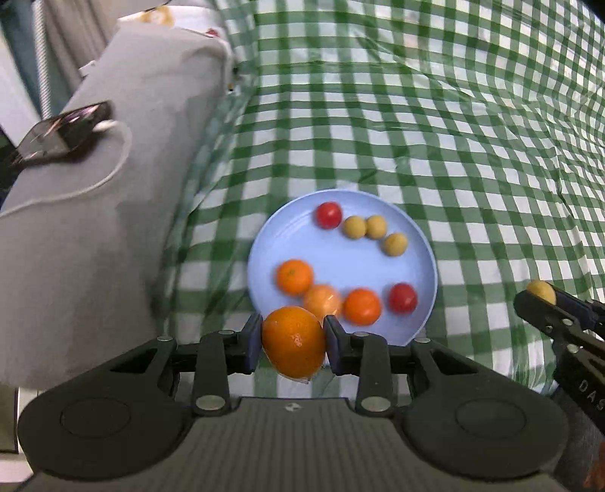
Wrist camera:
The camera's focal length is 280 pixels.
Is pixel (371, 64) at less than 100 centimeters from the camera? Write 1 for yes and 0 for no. 1
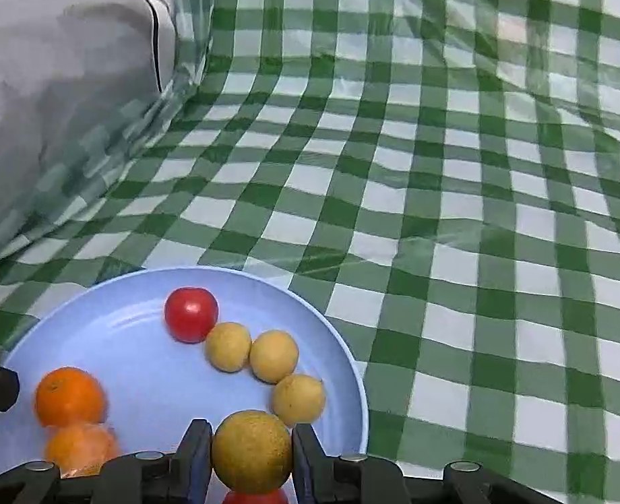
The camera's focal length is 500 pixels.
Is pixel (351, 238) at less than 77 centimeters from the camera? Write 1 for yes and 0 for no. 1
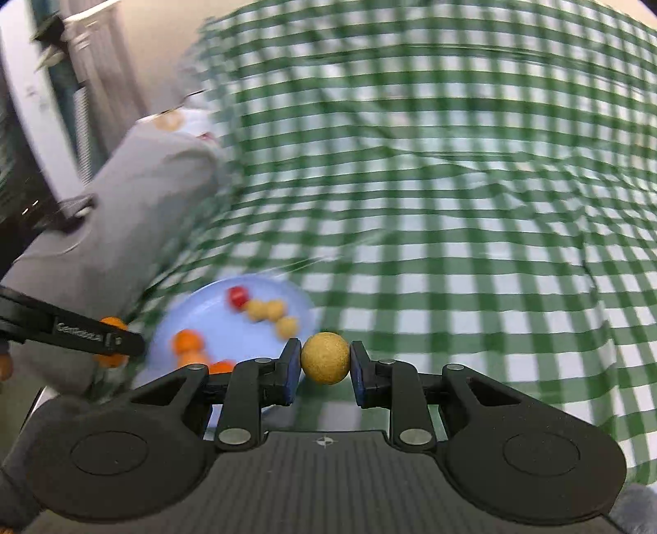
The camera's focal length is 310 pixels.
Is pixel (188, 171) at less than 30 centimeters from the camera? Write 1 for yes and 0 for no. 0
